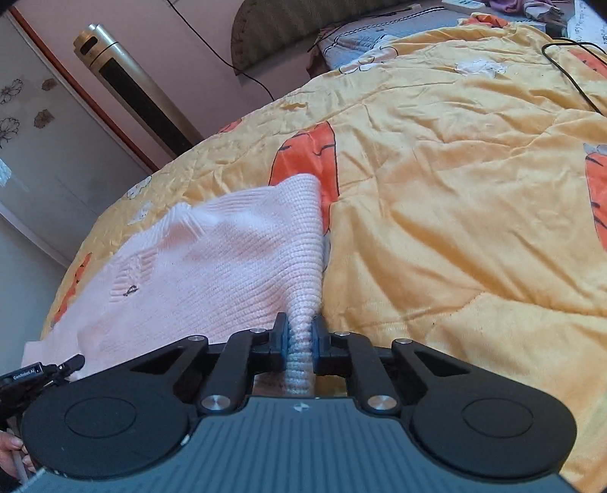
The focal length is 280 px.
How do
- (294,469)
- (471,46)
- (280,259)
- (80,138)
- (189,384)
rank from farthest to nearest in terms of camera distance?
(80,138) > (471,46) > (280,259) > (189,384) > (294,469)

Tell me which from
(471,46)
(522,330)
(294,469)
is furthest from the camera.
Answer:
(471,46)

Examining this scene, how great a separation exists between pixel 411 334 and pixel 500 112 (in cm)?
20.2

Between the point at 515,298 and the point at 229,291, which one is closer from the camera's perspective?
the point at 515,298

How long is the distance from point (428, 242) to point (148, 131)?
0.96 meters

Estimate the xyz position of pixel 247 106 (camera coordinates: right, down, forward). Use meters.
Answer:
(-0.236, -0.679, 1.158)

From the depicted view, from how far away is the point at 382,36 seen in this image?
44.9 cm

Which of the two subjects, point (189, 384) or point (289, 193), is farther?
point (289, 193)

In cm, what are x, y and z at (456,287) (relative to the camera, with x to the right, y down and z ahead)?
(7.9, 1.7, 12.5)

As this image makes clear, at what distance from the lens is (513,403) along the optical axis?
1.82 inches

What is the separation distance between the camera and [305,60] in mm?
991

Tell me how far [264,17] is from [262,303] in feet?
3.94

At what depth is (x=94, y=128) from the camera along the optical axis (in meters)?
1.08

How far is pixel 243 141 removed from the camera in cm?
39.8

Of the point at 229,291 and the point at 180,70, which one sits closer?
the point at 229,291

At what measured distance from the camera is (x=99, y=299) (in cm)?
32.3

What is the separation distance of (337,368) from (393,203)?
0.12 m

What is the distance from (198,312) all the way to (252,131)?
1.096ft

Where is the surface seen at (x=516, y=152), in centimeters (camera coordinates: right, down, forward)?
(15.3, -7.2, 14.6)

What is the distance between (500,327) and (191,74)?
4.523 ft

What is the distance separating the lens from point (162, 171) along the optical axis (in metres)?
0.57

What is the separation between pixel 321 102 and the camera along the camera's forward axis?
0.35 metres

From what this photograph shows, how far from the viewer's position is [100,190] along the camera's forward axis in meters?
1.08
